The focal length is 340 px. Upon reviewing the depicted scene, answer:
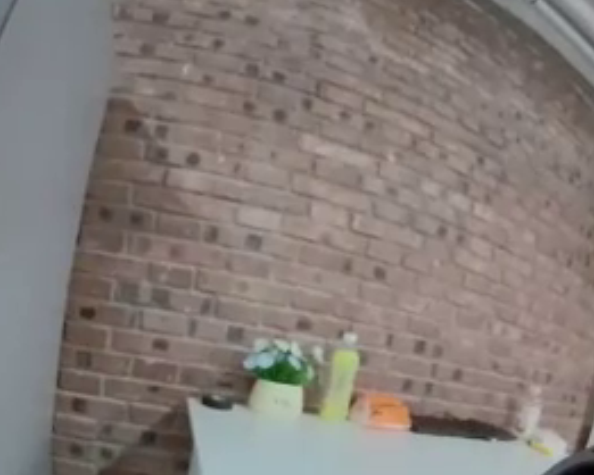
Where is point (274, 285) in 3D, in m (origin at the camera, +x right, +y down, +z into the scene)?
(-0.054, 0.116, 0.861)

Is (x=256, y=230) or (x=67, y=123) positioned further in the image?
(x=256, y=230)

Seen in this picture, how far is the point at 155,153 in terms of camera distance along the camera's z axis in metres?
0.82

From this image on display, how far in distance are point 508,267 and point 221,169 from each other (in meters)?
0.99

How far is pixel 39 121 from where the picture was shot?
0.39 metres

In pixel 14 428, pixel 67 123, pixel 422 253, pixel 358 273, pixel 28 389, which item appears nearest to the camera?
pixel 14 428

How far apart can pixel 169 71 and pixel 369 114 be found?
1.827 feet

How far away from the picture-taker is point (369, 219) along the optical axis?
3.272 ft

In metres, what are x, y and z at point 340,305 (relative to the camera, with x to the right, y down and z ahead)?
(0.116, 0.174, 0.918)

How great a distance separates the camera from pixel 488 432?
36.29 inches

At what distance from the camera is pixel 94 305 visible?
0.69 meters

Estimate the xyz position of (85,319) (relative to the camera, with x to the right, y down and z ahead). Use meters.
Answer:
(-0.482, 0.165, 0.677)

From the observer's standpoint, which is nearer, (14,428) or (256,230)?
(14,428)

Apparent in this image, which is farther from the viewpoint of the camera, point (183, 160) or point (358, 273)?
point (358, 273)

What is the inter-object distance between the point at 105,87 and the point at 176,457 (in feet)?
2.95

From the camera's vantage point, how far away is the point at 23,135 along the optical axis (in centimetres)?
34.2

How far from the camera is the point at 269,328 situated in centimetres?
83.6

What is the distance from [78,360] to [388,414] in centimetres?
78.5

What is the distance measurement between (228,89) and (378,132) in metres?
0.43

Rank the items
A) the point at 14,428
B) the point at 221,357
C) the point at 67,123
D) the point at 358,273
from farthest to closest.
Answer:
1. the point at 358,273
2. the point at 221,357
3. the point at 67,123
4. the point at 14,428

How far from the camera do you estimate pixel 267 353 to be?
2.364 feet

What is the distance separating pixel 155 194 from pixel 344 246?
496 mm

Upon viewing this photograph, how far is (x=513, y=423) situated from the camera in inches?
43.94
